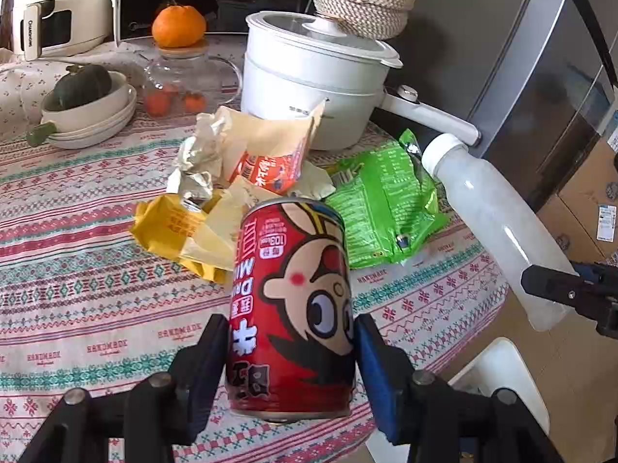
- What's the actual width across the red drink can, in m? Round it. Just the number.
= 0.04
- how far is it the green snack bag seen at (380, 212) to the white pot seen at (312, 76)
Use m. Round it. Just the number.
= 0.19
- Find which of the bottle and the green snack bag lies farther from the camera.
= green snack bag
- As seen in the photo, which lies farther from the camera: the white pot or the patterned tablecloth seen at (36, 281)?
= white pot
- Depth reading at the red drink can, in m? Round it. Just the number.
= 0.10
